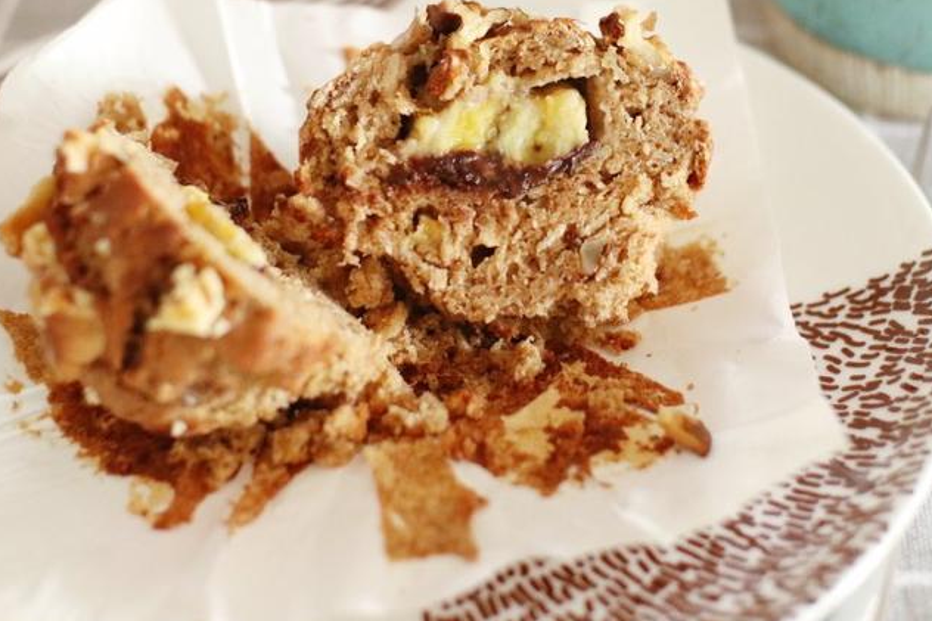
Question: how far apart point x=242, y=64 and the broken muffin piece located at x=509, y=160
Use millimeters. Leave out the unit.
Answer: 70

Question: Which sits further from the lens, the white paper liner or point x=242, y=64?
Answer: point x=242, y=64

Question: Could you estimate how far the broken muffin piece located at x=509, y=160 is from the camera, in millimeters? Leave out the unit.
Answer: 299

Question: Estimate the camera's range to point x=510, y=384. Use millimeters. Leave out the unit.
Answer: 296

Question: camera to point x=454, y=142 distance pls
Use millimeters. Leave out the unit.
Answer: 296

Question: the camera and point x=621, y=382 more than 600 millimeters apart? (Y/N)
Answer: N

